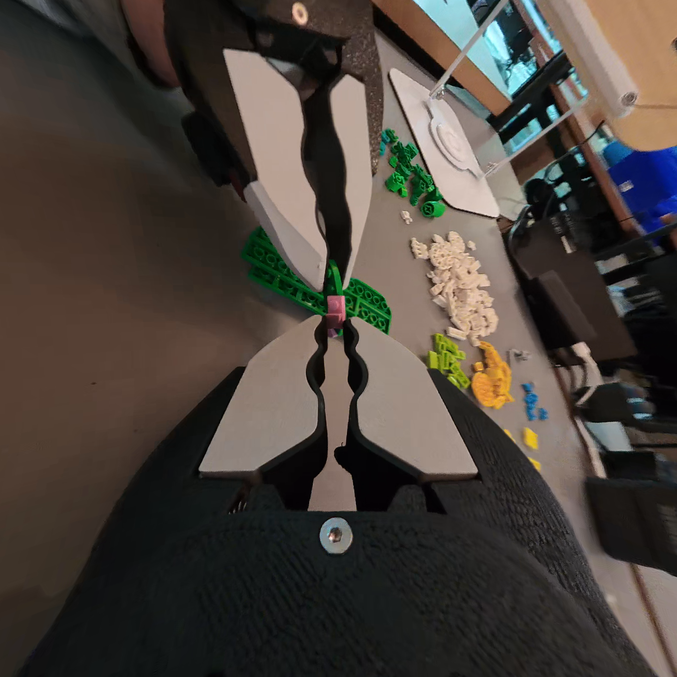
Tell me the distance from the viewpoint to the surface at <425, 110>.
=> Estimated at 41.3 cm.
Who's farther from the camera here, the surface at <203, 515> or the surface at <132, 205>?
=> The surface at <132, 205> is the more distant one.
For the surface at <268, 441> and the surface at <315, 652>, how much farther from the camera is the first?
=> Roughly 3.3 cm.
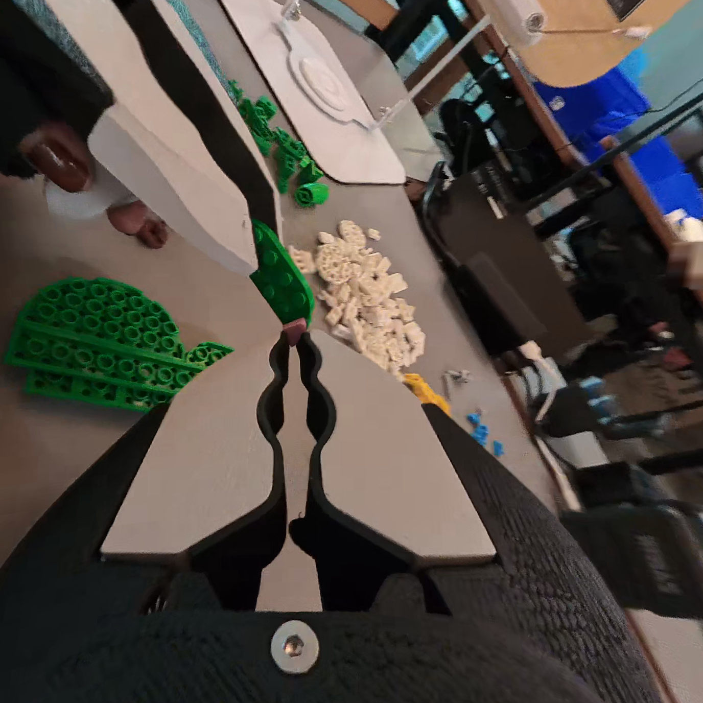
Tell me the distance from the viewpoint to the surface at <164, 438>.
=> Estimated at 8.1 cm.
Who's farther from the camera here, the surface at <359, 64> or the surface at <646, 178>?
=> The surface at <646, 178> is the more distant one.
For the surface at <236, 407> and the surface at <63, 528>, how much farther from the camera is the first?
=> Roughly 2.9 cm.
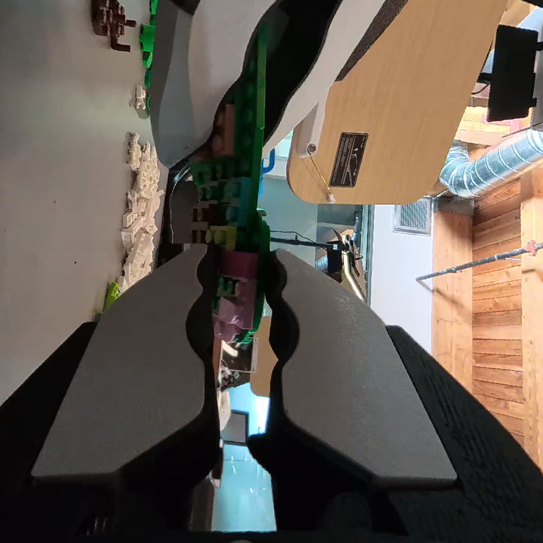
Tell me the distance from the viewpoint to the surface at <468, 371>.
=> Estimated at 413.6 cm.
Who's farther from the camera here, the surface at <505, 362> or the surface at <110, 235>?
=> The surface at <505, 362> is the more distant one.
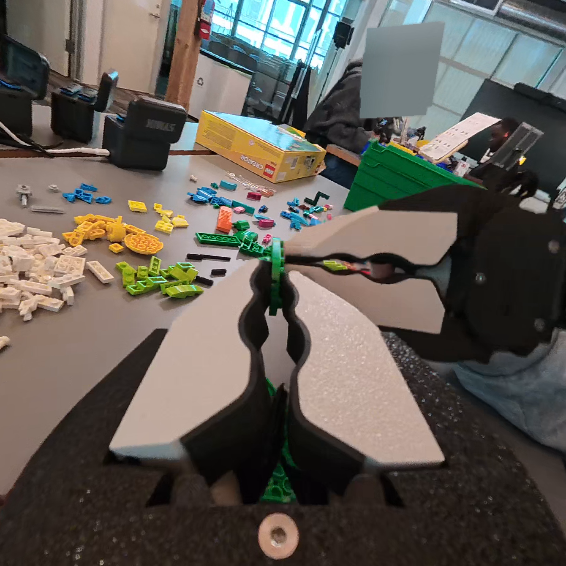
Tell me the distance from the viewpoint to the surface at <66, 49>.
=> Estimated at 375.3 cm.
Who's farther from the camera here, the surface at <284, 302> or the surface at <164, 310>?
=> The surface at <164, 310> is the more distant one.
